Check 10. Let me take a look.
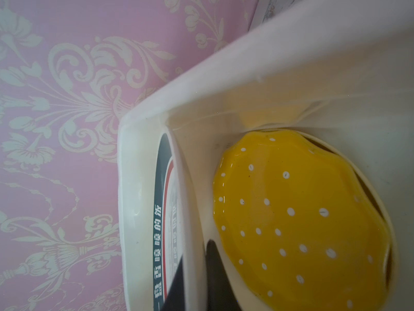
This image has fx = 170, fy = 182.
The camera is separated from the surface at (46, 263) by 12.2 inches.
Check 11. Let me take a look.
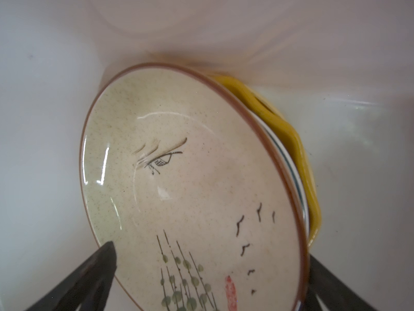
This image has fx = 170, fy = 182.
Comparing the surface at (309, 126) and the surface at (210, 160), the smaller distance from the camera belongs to the surface at (210, 160).
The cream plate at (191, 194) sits 4.9 inches from the camera.
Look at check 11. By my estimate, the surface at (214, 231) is 4.4 inches from the camera.
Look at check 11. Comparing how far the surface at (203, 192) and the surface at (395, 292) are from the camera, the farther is the surface at (395, 292).
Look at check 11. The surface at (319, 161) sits 5.6 inches from the camera.
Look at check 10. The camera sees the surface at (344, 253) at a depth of 6.5 inches.
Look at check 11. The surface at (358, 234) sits 5.6 inches from the camera.
